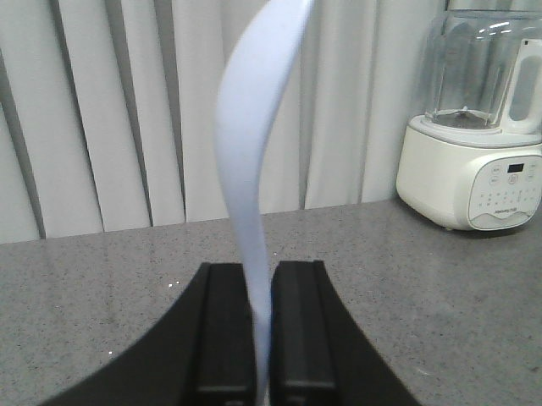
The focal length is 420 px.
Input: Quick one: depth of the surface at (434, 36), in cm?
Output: 71.6 centimetres
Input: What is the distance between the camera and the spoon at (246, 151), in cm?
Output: 8.2 centimetres
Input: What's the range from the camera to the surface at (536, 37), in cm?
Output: 67.8 centimetres
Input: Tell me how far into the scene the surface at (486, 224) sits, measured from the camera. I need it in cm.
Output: 71.2 centimetres
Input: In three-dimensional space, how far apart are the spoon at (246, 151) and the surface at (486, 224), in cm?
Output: 74.2 centimetres
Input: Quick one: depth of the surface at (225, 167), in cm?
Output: 8.5 centimetres
